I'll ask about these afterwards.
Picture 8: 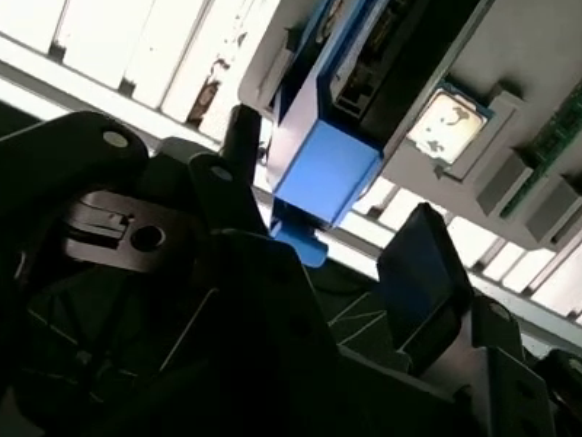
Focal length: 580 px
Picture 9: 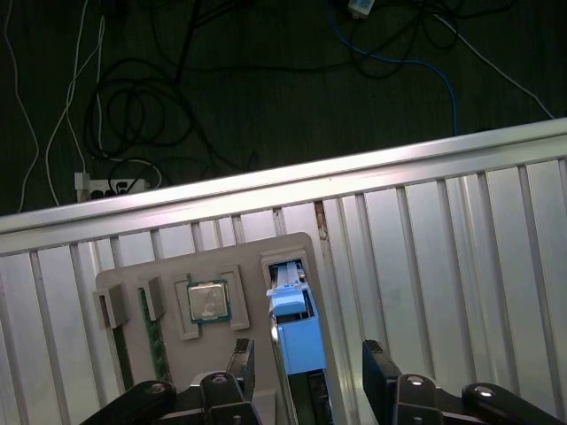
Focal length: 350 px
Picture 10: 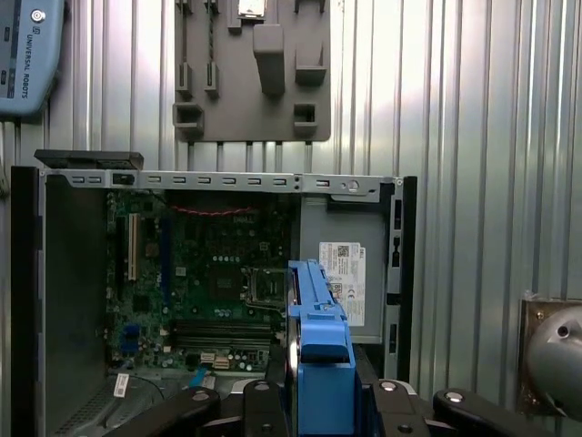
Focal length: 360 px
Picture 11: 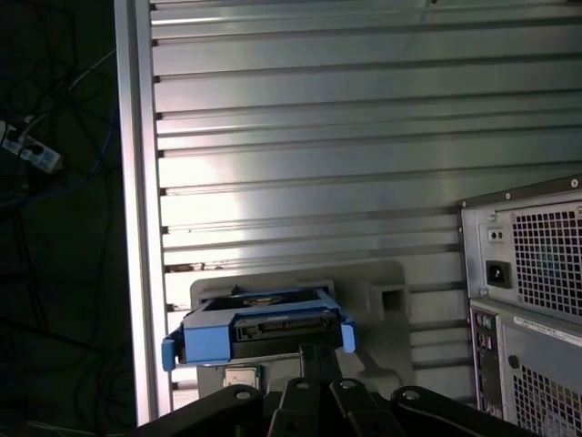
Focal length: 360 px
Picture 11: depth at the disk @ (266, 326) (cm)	22.0
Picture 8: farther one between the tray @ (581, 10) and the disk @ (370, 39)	tray
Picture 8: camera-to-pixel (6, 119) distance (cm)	120.5
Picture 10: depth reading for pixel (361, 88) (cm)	48.7
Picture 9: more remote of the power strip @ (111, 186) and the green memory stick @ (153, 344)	power strip
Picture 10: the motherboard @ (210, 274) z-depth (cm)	47.1
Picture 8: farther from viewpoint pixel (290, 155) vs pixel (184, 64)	pixel (184, 64)
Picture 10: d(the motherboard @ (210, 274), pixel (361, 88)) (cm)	32.1
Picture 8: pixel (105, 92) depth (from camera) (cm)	31.6
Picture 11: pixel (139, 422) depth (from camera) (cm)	36.1
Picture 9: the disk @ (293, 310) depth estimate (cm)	17.4
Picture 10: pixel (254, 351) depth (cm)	47.0
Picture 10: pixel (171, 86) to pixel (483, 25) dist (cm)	43.6
